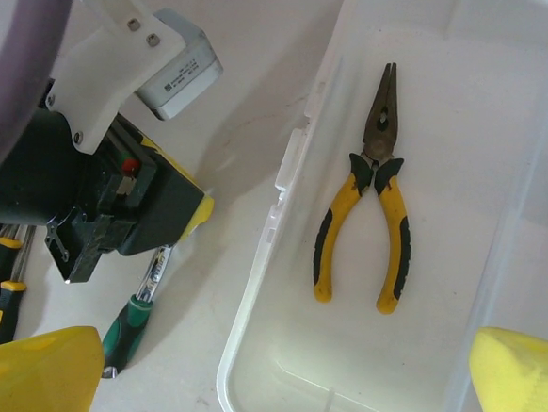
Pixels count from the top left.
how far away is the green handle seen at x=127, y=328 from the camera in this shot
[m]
0.260
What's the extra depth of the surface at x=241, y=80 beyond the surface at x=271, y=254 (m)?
0.095
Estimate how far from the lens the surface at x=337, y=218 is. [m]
0.237
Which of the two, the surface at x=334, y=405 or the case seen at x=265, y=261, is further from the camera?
surface at x=334, y=405
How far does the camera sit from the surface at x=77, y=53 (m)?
0.178
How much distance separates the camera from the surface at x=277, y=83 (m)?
0.273
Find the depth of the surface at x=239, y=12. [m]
0.290
